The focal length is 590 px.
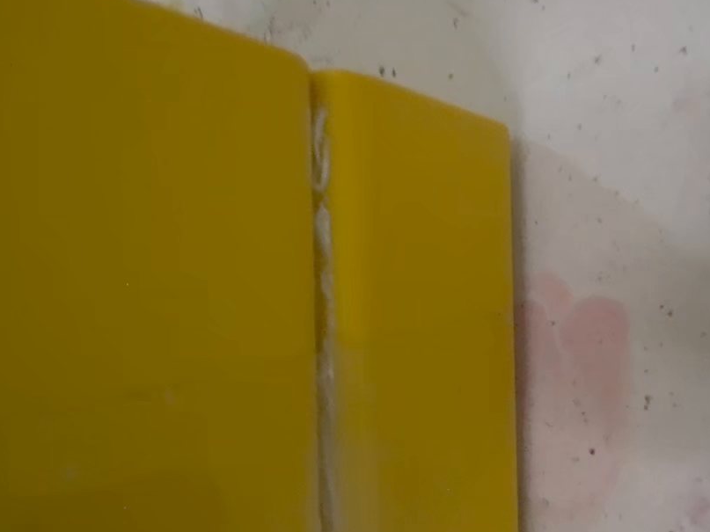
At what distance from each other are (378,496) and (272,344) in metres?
0.043

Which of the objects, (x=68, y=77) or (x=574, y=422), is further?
(x=574, y=422)

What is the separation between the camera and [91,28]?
0.103 m

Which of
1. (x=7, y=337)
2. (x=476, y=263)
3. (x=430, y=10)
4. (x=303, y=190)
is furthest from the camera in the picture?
(x=430, y=10)

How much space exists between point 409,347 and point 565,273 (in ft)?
0.192

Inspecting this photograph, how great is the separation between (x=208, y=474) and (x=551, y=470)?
0.347 ft

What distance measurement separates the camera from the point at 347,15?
0.799ft

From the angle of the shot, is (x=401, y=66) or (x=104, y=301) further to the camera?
(x=401, y=66)

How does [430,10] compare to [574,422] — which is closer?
[574,422]

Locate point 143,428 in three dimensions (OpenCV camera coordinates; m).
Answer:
(-0.033, 0.025, 0.107)

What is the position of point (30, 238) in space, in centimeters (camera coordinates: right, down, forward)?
(-4.5, -0.3, 9.8)

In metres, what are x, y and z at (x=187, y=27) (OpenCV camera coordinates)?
(-0.027, -0.038, 0.112)

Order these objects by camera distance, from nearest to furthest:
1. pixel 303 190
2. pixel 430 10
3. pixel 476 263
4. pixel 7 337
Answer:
pixel 7 337, pixel 303 190, pixel 476 263, pixel 430 10

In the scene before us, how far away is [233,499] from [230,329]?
0.030 meters

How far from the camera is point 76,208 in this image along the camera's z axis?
0.334 ft

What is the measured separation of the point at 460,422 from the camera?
0.154m

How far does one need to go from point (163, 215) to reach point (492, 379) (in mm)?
96

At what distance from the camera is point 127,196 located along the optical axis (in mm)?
106

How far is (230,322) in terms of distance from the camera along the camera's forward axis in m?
0.117

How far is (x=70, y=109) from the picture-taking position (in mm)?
101

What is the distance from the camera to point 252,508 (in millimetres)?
119

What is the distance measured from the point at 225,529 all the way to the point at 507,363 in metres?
0.087

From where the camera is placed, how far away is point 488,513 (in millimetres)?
161
